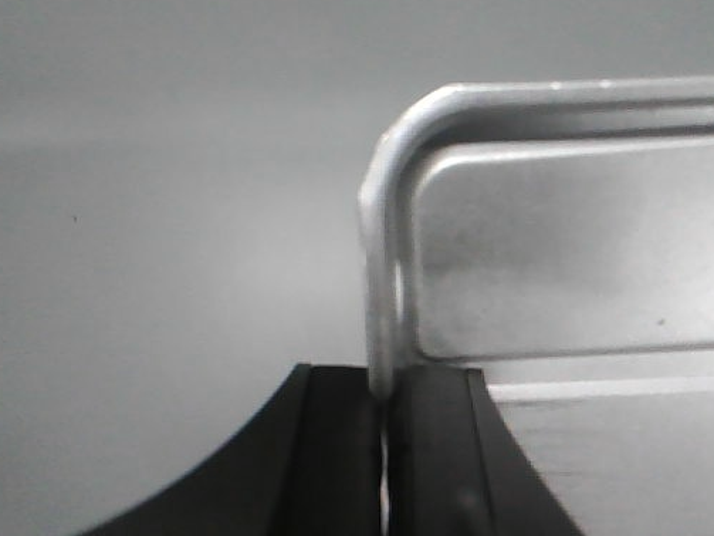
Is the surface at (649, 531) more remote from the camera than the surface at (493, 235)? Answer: yes
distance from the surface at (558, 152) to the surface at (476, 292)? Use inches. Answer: 1 inch
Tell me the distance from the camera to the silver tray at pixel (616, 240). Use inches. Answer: 5 inches
